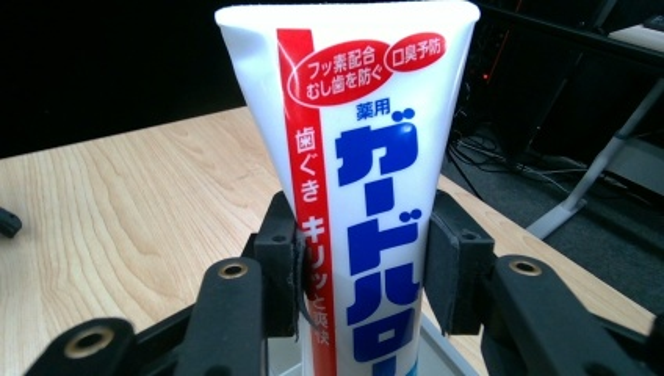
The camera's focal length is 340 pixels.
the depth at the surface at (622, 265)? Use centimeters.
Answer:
122.2 centimeters.
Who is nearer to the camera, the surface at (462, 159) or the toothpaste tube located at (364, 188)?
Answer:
The toothpaste tube located at (364, 188).
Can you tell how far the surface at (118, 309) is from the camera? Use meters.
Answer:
0.259 meters.
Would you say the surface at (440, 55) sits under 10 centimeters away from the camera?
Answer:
Yes.
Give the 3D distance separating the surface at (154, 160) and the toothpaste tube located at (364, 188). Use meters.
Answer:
0.392 meters.
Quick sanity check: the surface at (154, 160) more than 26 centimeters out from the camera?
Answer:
Yes.
